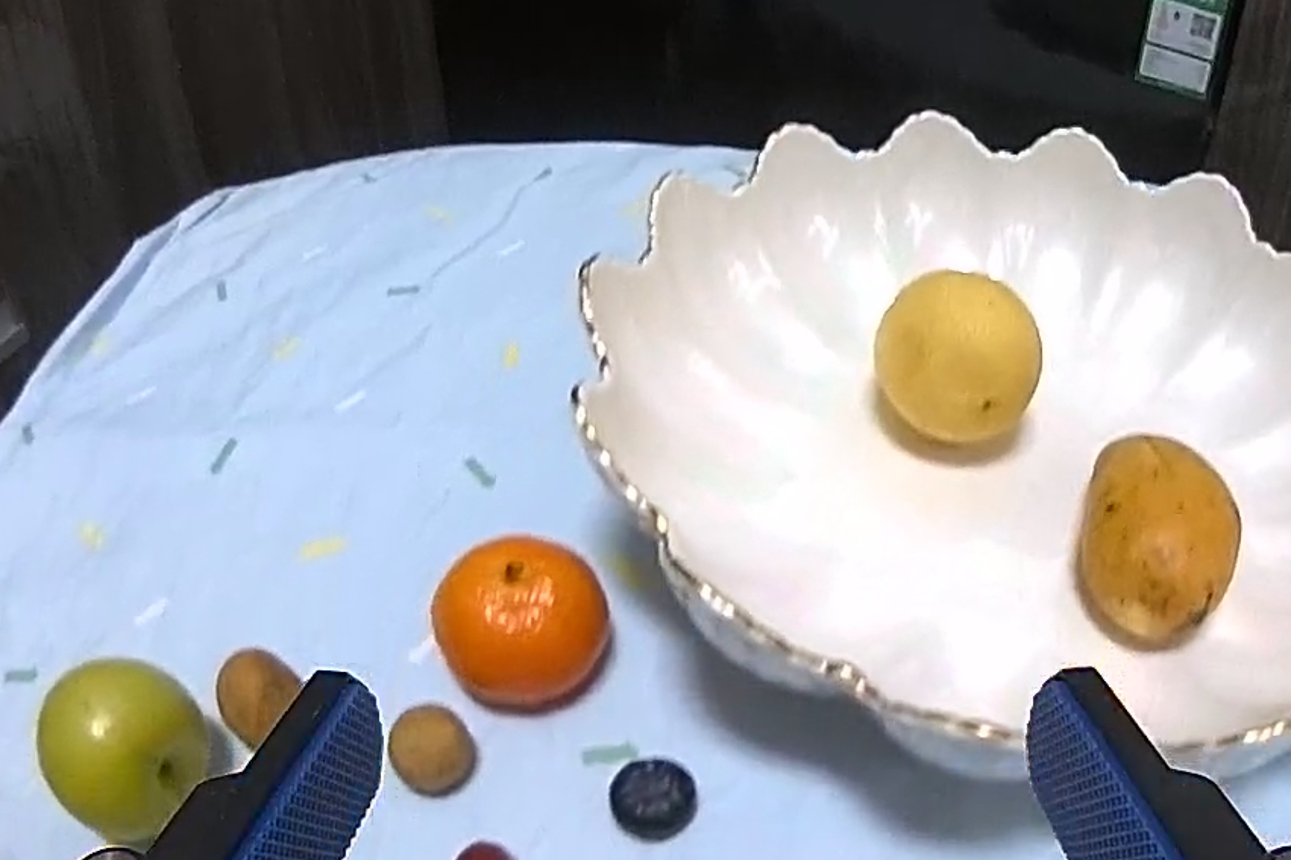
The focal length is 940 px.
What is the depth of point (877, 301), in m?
0.356
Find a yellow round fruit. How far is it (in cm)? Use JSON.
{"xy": [954, 345], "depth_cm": 27.5}
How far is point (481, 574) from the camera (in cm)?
23.3
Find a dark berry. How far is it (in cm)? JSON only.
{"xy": [651, 790], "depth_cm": 21.3}
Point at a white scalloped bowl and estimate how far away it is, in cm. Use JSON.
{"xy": [853, 564], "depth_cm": 27.0}
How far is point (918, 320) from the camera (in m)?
0.285
